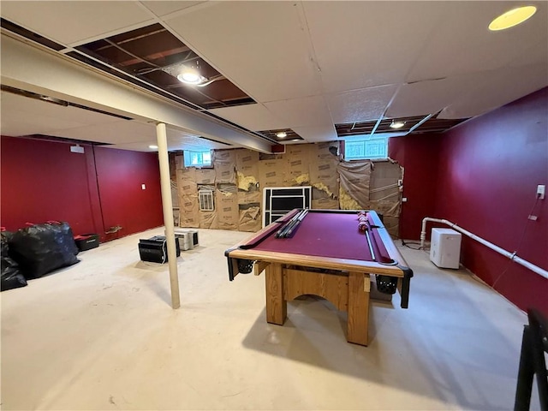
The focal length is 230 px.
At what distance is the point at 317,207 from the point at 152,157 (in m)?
4.87

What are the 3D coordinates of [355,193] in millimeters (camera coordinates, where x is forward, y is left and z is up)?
(5078, -1833, 278)

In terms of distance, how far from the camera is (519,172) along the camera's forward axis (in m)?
2.39

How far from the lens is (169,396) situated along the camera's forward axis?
1519mm

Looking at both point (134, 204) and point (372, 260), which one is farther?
point (134, 204)

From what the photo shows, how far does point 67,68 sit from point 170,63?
70 centimetres

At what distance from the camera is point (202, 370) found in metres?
1.72

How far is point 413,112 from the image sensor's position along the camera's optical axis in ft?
9.52

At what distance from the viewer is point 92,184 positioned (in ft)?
16.2

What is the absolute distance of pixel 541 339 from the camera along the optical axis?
779mm

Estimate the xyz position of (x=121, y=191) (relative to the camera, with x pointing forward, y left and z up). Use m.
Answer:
(5.58, 3.77, 0.35)

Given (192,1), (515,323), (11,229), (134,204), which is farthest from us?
(134,204)

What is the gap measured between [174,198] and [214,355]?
566 cm

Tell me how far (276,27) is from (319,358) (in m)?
2.28

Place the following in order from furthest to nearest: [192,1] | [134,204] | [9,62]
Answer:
[134,204], [9,62], [192,1]

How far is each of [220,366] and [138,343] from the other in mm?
822

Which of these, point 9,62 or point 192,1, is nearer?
point 192,1

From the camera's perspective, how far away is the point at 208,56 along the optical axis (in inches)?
60.2

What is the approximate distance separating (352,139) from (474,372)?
4.32m

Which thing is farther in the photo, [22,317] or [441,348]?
[22,317]

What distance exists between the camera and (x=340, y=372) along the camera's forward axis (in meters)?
1.66

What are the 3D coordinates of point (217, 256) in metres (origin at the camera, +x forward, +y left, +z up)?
(4.14, 1.03, -0.93)

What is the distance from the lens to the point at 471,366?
1.68 metres
